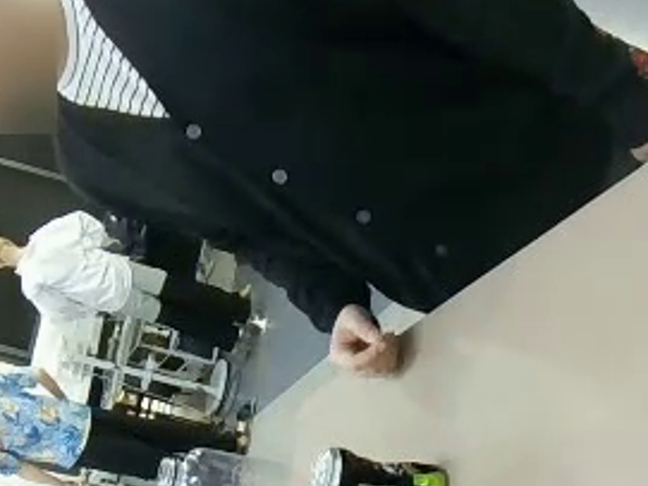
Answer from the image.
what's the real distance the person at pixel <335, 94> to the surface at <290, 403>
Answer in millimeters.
About 2880 mm.
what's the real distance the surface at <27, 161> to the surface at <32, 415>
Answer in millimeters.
About 2040 mm.
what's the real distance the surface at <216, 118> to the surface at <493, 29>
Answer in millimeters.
About 296 mm.
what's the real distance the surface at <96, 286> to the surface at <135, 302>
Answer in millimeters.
About 260 mm.
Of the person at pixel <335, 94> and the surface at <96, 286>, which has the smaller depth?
The person at pixel <335, 94>.
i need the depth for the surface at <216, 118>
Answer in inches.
About 34.8 in.
